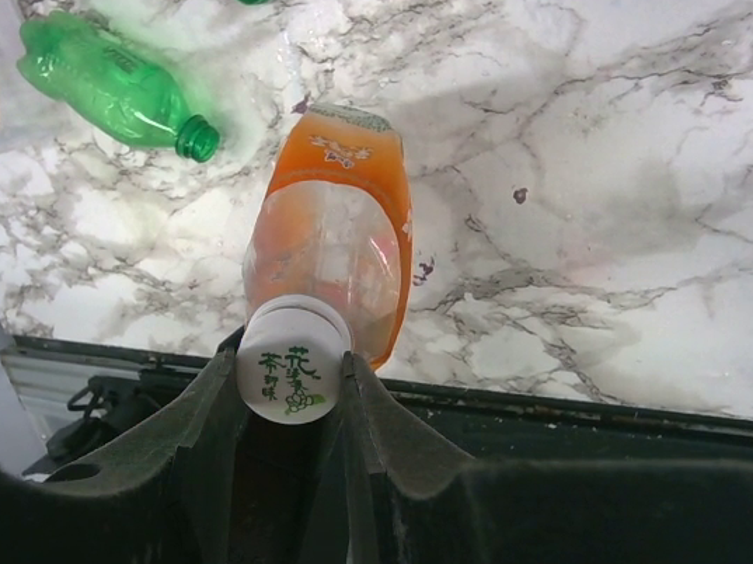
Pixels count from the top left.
Input: Which side of the white cap at column 295, row 341, right or left as the camera sees it, would you poke so that it slides farther from the slim green bottle at column 75, row 62?
Output: left
Input: If the wrist camera rolled 180 degrees about its lens axis, on which side of the white cap at column 295, row 341 would the slim green bottle at column 75, row 62 appear, right or left?
Output: right
Input: Suppose one were moved onto the camera's line of sight to the other, both keeping their distances. Which of the slim green bottle at column 75, row 62 or the orange bottle at column 330, row 251 would be blocked?
Output: the slim green bottle
